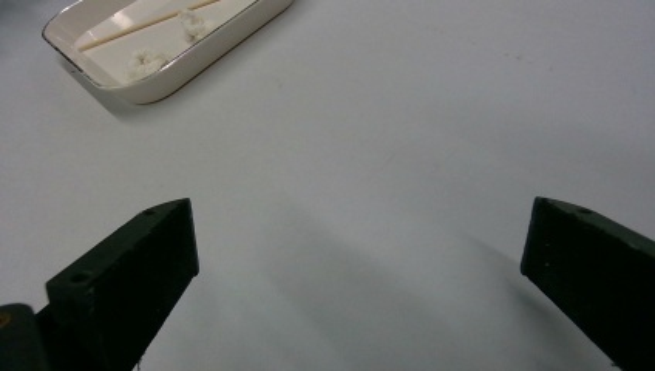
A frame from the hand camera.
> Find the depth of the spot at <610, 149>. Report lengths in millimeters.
121
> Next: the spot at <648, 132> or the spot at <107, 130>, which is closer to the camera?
spot at <648, 132>
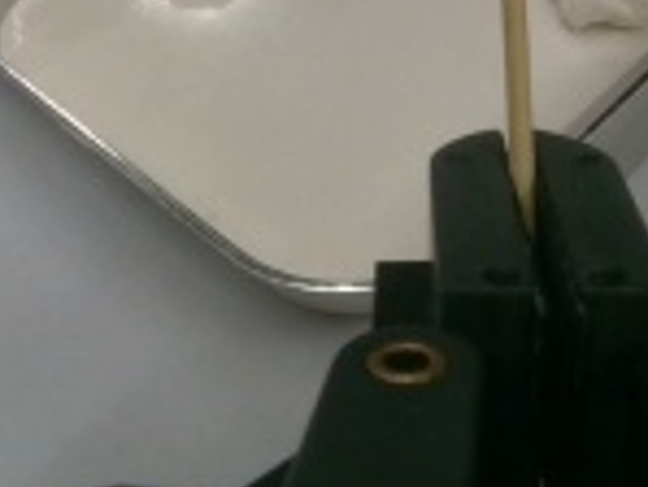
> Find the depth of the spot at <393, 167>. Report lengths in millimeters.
197
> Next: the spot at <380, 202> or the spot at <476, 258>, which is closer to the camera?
spot at <476, 258>
